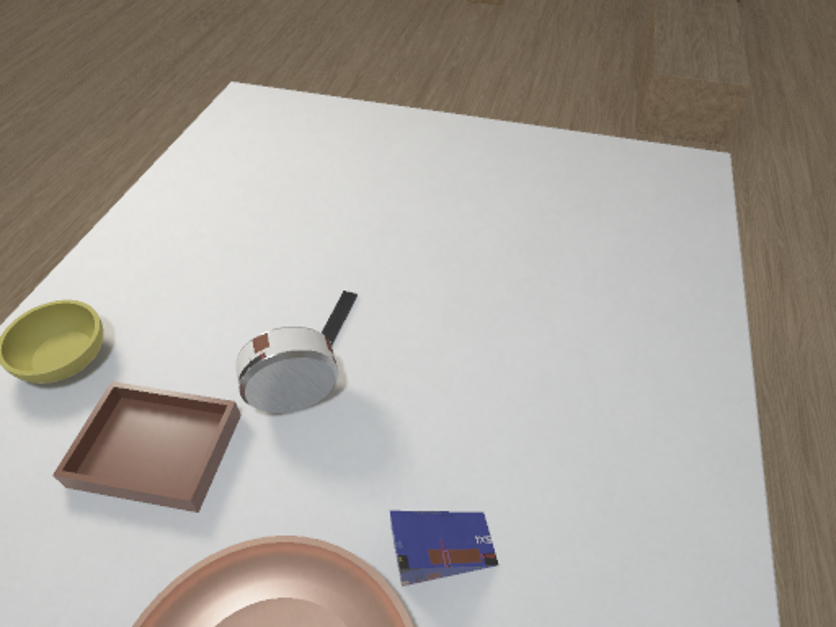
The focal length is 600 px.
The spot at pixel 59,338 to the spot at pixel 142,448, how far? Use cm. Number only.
17
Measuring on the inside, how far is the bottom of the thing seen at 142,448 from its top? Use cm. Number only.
2
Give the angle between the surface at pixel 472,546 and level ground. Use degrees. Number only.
28
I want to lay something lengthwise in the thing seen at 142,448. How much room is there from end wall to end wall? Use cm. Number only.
11
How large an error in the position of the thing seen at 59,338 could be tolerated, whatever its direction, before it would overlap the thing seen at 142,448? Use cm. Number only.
4
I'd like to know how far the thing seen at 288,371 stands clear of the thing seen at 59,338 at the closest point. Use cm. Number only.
15
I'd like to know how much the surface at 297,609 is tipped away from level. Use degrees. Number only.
0
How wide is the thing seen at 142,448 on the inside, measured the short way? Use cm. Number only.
8
